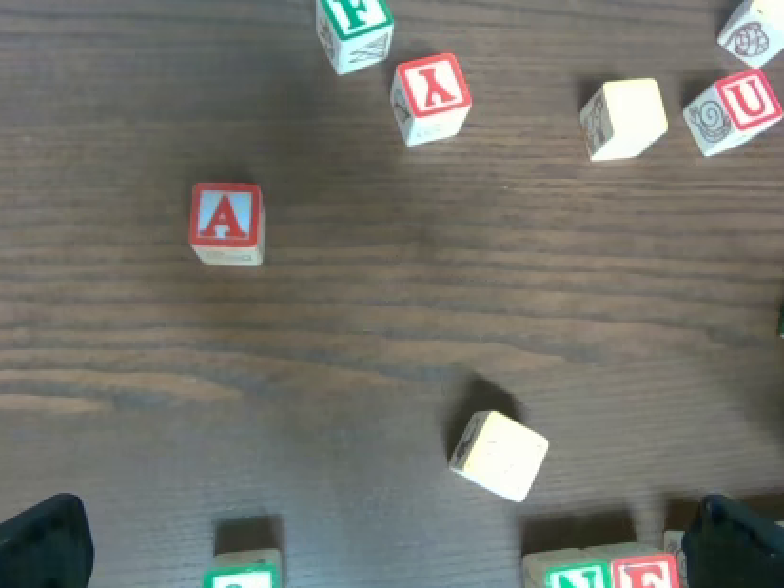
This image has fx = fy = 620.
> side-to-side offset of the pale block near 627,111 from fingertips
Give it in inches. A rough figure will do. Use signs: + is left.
-5
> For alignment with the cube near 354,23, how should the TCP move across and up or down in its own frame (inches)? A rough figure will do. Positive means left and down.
+1, -3
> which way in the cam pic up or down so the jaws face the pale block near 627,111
up
